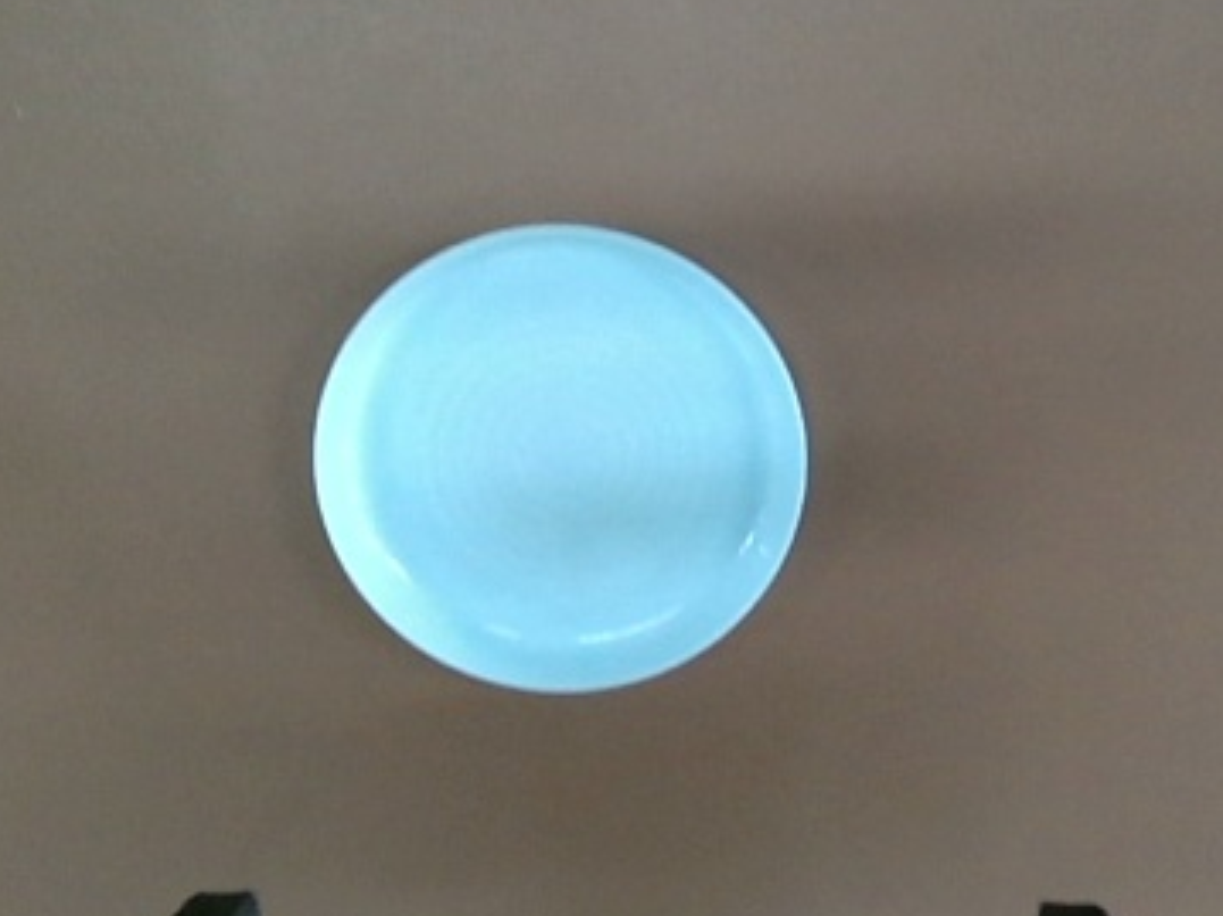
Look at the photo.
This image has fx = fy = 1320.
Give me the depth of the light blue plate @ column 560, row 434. Around 51.1 centimetres.
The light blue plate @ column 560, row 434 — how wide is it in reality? Around 18.6 centimetres across.
